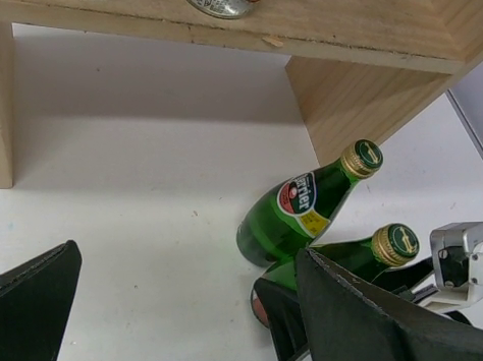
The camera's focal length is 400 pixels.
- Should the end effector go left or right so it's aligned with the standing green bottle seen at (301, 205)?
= right
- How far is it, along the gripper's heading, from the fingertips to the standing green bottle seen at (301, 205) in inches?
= 5.4
